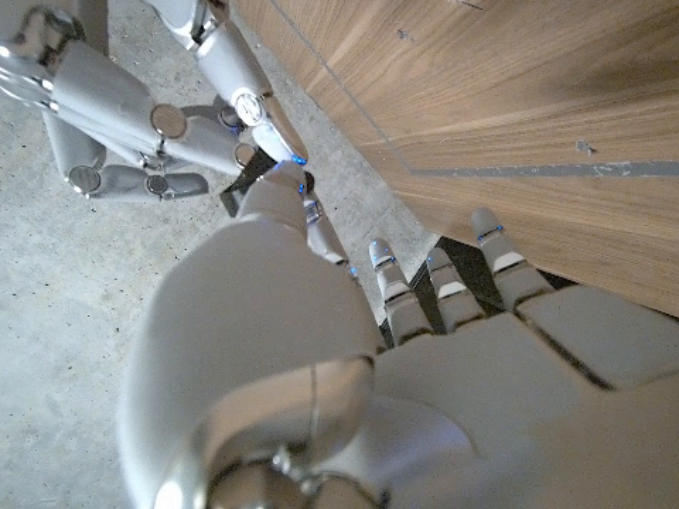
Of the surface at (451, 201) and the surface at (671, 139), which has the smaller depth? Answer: the surface at (671, 139)
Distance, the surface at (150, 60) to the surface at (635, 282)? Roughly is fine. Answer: 100 centimetres
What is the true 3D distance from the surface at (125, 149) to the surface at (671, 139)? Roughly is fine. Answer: 38 centimetres
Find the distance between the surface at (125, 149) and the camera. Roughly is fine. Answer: 17 centimetres
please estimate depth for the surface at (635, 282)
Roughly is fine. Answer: 40 centimetres
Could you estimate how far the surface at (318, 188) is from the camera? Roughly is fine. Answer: 90 centimetres
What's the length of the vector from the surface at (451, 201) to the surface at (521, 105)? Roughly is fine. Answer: 35 centimetres
